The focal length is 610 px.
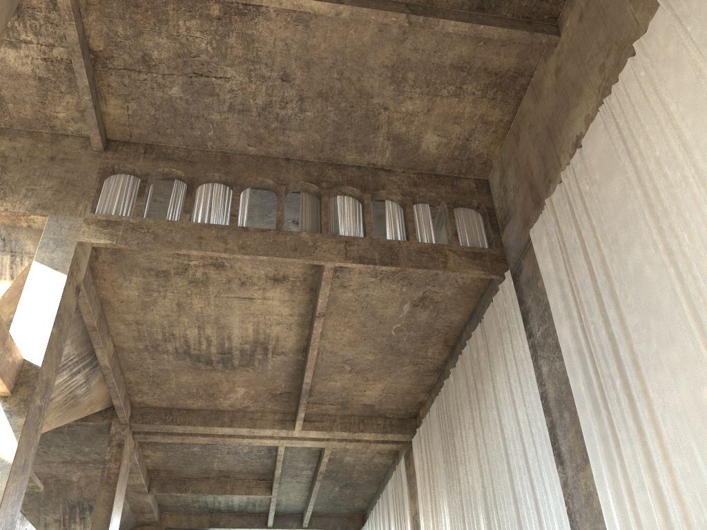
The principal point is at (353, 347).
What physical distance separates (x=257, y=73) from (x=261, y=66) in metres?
0.15

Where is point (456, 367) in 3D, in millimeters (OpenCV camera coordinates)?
(2403, 480, 14220)

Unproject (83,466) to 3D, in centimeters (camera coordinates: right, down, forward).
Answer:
(-843, 374, 1893)

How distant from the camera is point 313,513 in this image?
2515cm

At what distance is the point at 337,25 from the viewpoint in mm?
10388

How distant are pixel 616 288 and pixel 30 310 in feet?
28.9

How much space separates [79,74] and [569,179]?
333 inches

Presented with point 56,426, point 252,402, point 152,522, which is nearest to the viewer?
point 56,426

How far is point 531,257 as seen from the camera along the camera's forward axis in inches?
430

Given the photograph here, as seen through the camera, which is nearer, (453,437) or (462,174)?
(462,174)

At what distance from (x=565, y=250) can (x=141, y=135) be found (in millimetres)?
8434

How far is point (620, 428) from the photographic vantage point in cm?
766

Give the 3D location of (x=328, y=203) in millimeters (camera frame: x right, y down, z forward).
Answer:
(-504, -2874, 12123)

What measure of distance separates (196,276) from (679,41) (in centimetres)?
903

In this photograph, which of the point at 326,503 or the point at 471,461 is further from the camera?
the point at 326,503

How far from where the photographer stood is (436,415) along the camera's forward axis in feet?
50.8

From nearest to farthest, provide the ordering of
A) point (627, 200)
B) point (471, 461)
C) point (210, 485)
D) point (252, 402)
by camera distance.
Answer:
1. point (627, 200)
2. point (471, 461)
3. point (252, 402)
4. point (210, 485)

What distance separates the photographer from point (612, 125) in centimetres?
823

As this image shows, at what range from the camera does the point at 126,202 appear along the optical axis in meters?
11.7

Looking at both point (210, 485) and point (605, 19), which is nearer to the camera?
point (605, 19)

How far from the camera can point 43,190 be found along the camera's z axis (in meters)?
11.1

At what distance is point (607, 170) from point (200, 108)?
752 cm

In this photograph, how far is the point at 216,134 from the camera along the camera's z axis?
39.8 ft
